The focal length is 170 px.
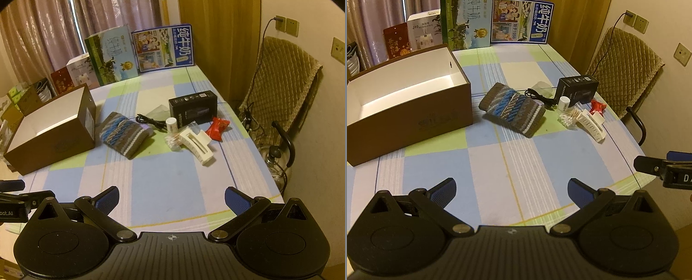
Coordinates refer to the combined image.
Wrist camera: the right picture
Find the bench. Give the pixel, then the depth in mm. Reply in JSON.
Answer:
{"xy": [506, 166], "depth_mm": 333}

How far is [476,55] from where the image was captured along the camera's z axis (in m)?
0.602

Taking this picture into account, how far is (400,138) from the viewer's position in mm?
297

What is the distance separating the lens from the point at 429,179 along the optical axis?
29.1cm

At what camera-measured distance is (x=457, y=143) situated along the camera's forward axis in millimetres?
350

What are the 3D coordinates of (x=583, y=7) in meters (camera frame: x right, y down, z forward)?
(0.374, -0.747, 0.703)

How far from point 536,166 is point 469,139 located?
0.153 m

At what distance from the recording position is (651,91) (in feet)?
2.280

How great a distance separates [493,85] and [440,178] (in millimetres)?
318

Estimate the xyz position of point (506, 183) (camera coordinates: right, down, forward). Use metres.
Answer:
(-0.023, 0.081, 0.312)

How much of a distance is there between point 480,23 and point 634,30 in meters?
0.824

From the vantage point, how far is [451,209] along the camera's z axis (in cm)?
26.5

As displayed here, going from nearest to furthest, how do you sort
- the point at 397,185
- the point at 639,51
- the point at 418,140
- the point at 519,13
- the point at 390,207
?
the point at 390,207
the point at 397,185
the point at 418,140
the point at 519,13
the point at 639,51

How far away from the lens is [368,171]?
0.265 m

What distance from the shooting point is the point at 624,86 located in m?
0.796

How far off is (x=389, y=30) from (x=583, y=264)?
773mm

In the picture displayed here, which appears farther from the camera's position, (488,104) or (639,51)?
(639,51)

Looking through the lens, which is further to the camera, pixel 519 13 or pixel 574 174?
pixel 519 13
